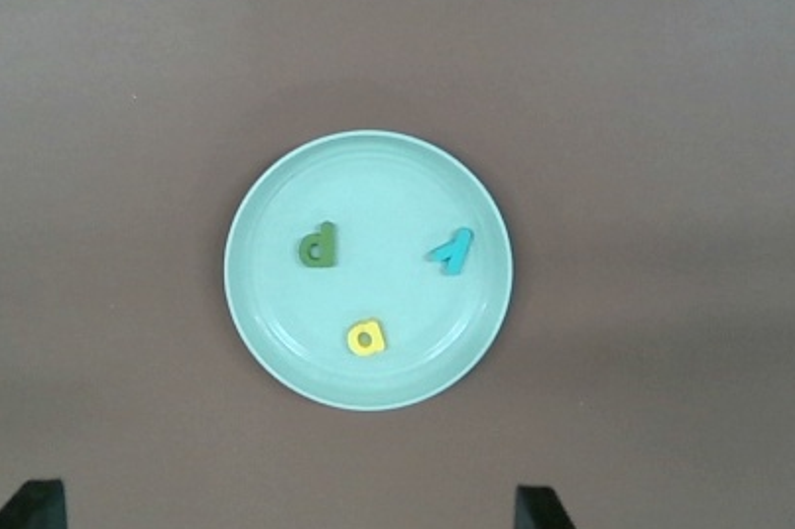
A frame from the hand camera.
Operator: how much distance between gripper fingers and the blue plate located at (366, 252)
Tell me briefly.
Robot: Estimated at 384 millimetres.
